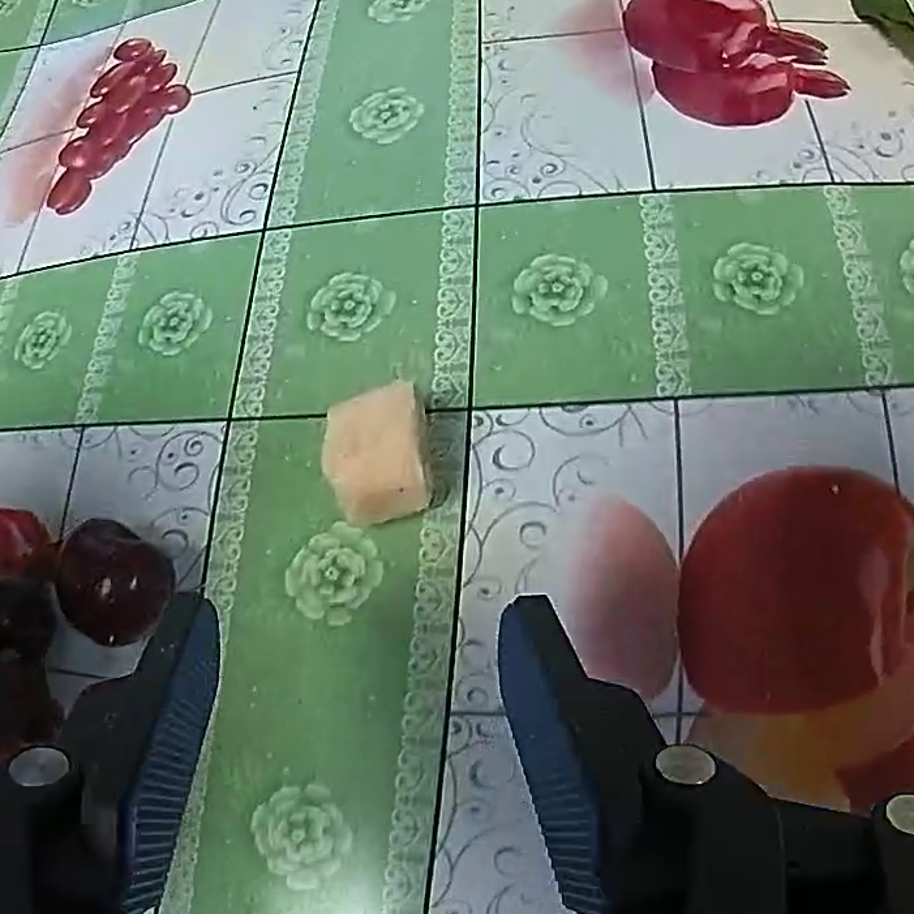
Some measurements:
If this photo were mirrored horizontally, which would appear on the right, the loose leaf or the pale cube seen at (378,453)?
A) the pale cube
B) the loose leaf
A) the pale cube
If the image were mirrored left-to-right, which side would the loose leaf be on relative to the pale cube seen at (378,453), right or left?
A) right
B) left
B) left
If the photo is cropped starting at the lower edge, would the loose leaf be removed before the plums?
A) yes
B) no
B) no
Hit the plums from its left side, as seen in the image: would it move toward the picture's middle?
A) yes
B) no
A) yes
